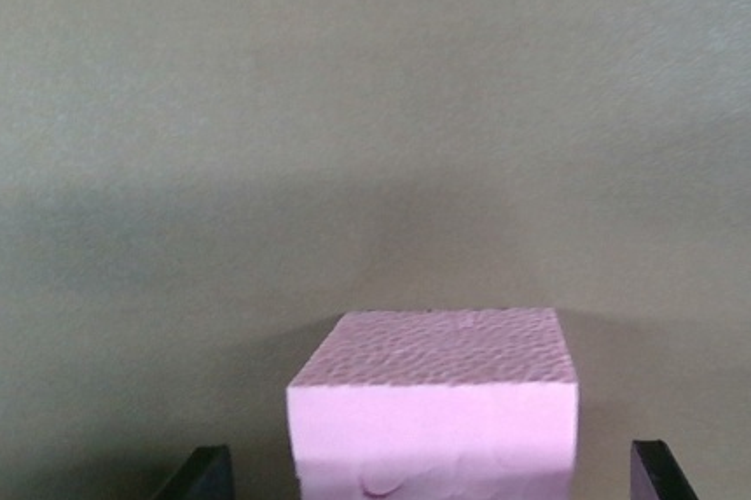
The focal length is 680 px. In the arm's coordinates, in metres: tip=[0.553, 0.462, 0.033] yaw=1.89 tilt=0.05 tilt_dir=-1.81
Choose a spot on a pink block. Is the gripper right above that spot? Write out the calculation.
Pink block: at (432, 420)
Where the gripper would land: (432, 455)
Error right in the image ≈ 0.004 m
Error up in the image ≈ 0.021 m
Image right, in the arm's axes = (cos(yaw), sin(yaw)) = (cos(1.89), sin(1.89)) = (-0.314, 0.949)
Image up, in the arm's axes = (-sin(yaw), cos(yaw)) = (-0.949, -0.314)
Move = error right × image right + error up × image up = 0.004 × (-0.314, 0.949) + 0.021 × (-0.949, -0.314) = (-0.021, -0.003) m
Target = tip + move = (0.553, 0.462) + (-0.021, -0.003) = (0.532, 0.459) m
Length of the move = √((-0.021)² + (-0.003)²) = 0.021 m
Lined up (within 0.02 m)? 0.021 ≥ 0.02, so no
